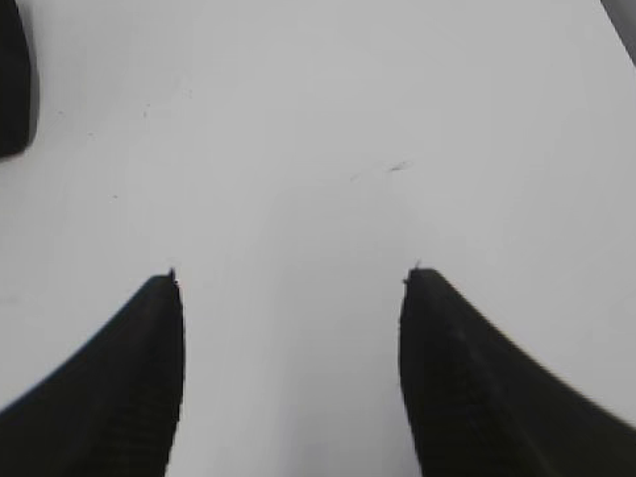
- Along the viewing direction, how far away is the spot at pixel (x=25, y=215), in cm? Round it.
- 38 centimetres
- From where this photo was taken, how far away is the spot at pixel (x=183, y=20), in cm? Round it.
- 45 centimetres
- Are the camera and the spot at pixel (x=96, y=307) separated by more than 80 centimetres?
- no
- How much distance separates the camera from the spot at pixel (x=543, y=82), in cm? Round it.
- 42 centimetres
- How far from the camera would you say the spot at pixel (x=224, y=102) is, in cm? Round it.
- 42 centimetres
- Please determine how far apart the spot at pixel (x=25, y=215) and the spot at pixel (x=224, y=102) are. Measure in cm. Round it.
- 14 centimetres
